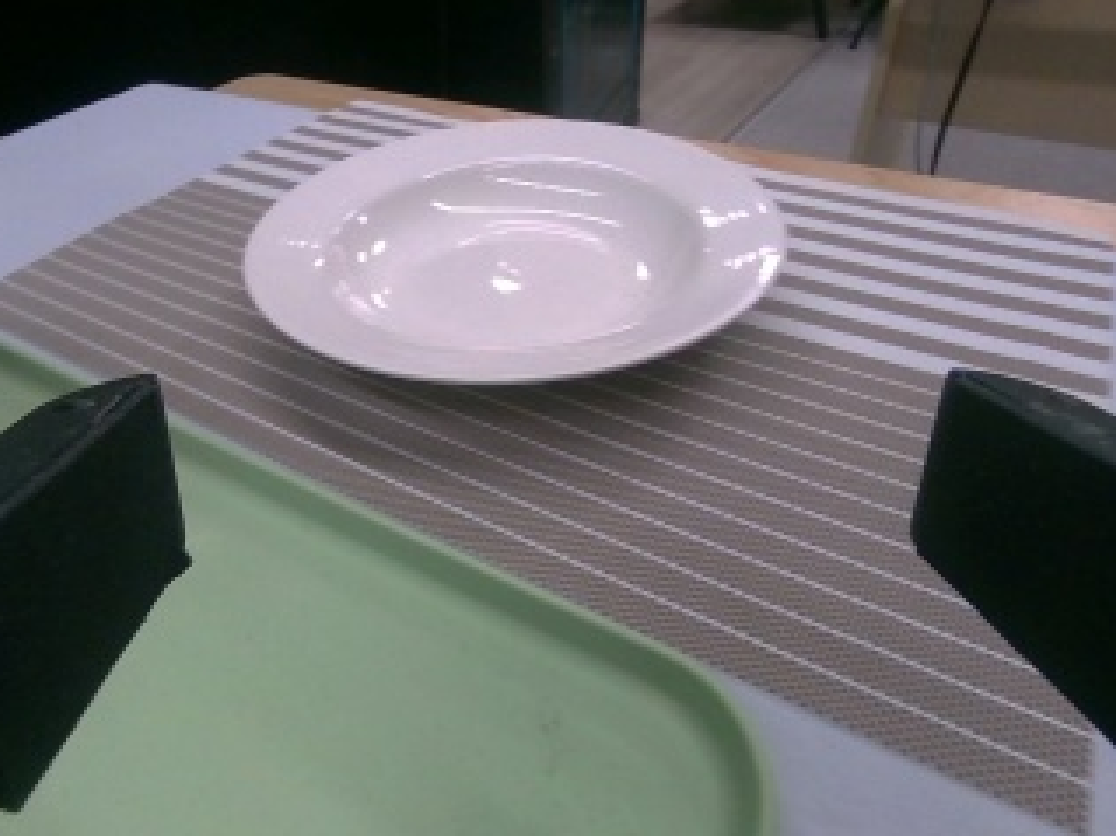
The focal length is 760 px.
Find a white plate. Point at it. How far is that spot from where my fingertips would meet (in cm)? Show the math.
Where the fingertips would meet: pixel (552, 460), depth ≈ 11.2 cm
White plate: pixel (505, 250), depth ≈ 34.8 cm
Ahead = object depth - fingertip depth = 34.8 - 11.2 = 23.6 cm
Right of the fingertips ≈ -0.3 cm
Down from the fingertips ≈ -8.2 cm
Distance = sqrt(ahead^2 + right^2 + down^2) = sqrt(23.6^2 + (-0.3)^2 + (-8.2)^2) = 25.0 cm
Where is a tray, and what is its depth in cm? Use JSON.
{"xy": [355, 687], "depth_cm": 19.1}
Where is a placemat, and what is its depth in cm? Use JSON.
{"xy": [687, 487], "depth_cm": 24.0}
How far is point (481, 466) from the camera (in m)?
0.252
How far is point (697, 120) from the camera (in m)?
2.331
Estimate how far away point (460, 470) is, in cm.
25.2
